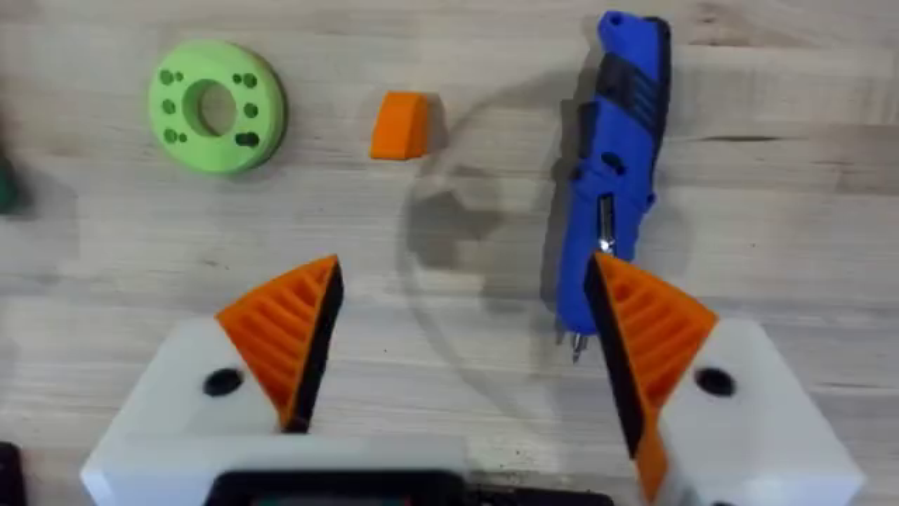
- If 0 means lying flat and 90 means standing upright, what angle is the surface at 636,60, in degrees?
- Approximately 8 degrees
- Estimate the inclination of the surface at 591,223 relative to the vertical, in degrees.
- Approximately 64 degrees
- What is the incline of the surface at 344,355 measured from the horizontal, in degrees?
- Approximately 0 degrees
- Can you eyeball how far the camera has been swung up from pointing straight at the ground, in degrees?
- Approximately 13 degrees
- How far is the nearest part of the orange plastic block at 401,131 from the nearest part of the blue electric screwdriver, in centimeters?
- Approximately 9.4 centimeters
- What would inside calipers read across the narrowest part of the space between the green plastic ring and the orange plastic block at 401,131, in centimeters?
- Approximately 8.1 centimeters
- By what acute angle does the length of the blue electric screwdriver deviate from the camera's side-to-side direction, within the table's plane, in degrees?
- Approximately 84 degrees
